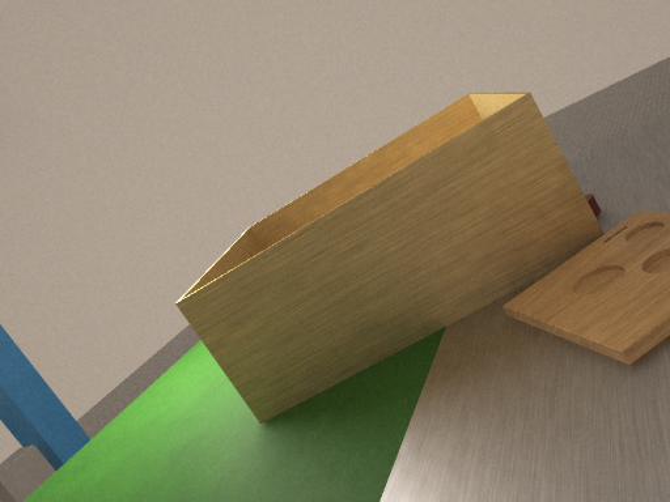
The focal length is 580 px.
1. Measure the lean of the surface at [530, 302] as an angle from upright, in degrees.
90°
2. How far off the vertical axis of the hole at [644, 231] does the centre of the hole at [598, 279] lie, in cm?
6 centimeters
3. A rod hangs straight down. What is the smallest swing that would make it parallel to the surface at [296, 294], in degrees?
0°
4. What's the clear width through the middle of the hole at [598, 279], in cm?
4 centimeters
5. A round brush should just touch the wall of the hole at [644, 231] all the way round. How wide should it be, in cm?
3 centimeters
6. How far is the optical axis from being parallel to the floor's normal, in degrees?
79°
